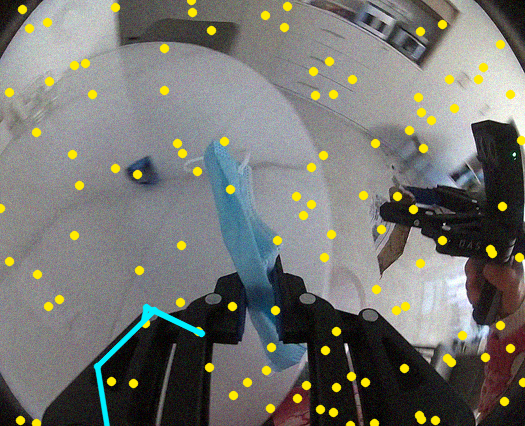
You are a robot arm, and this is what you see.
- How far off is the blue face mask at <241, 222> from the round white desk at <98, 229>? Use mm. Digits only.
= 256
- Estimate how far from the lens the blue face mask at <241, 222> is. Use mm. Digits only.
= 93
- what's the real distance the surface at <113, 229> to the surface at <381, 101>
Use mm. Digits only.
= 2099
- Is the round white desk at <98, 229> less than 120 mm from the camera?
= nope
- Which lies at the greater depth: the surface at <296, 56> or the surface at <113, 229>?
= surface at <296, 56>
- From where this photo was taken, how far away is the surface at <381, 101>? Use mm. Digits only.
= 1429
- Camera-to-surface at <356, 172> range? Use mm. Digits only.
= 1486
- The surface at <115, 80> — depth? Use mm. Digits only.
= 355
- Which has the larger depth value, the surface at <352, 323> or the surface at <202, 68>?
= surface at <202, 68>
